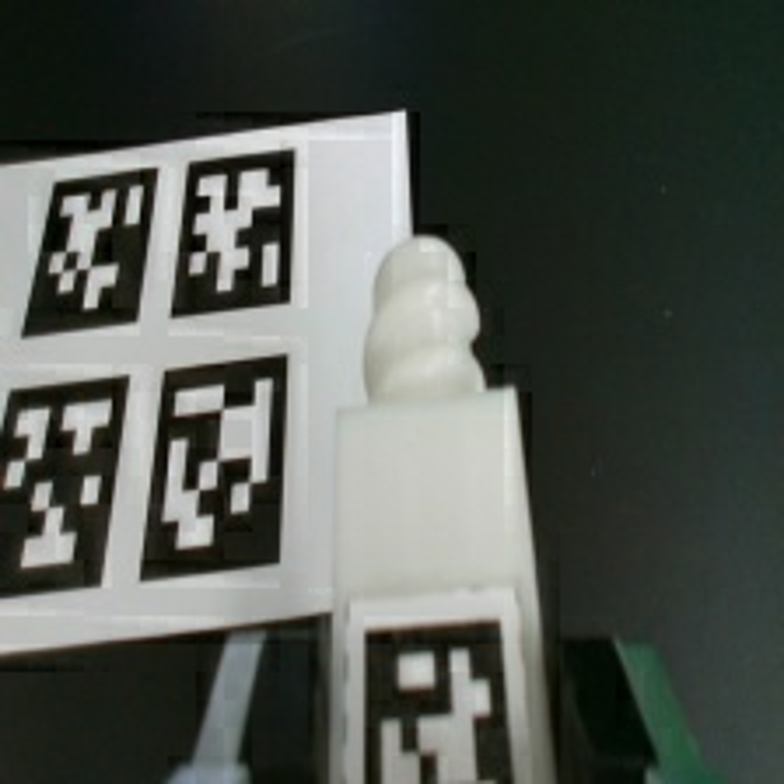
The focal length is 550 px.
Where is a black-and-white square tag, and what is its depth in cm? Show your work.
Location: (239, 218)
Opposite edges: (183, 232), (292, 232)
Apparent span = 292 - 183 = 109 px
Real span: about 4.6 cm
Distance from the camera = focal length * real span / apparent span = 550 * 4.6 / 109 = 23.2 cm
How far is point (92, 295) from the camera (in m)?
0.22
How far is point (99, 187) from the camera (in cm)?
24.1
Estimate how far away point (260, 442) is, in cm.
19.9
